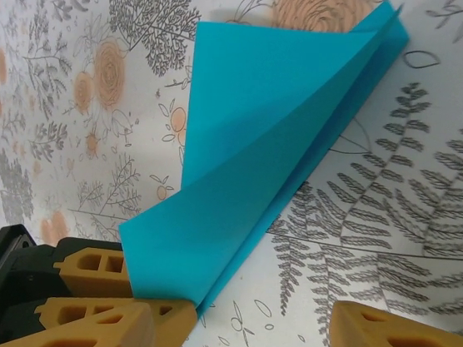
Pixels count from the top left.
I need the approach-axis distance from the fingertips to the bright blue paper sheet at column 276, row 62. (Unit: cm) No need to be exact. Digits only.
6
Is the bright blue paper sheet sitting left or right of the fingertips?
right
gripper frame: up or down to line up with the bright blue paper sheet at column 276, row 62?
up
